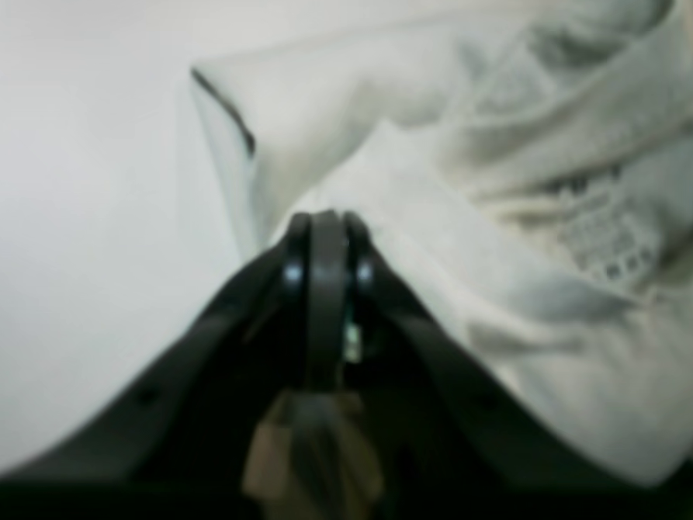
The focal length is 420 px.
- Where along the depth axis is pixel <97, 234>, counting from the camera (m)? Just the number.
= 0.11
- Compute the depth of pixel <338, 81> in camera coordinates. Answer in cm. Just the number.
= 16
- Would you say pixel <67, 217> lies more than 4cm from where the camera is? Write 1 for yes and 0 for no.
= 1
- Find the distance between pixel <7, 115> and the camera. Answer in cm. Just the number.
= 10
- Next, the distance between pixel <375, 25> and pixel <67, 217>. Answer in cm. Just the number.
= 13
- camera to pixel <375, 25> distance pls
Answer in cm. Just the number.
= 17
